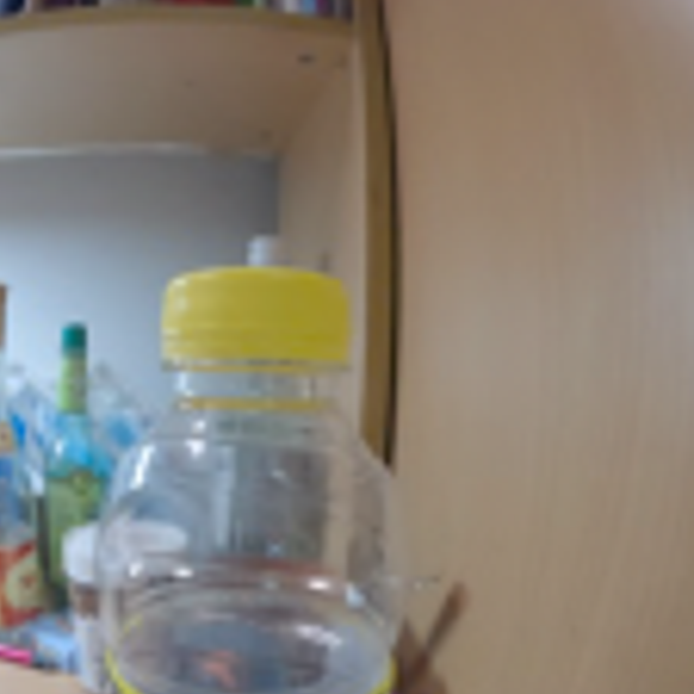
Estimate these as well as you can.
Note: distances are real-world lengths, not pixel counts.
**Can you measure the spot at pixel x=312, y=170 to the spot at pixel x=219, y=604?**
Roughly 0.449 m.

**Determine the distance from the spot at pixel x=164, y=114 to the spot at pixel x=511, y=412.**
Roughly 0.426 m.

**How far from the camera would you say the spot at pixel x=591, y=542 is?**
Roughly 0.173 m.

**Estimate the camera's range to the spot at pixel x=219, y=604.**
Roughly 0.073 m.

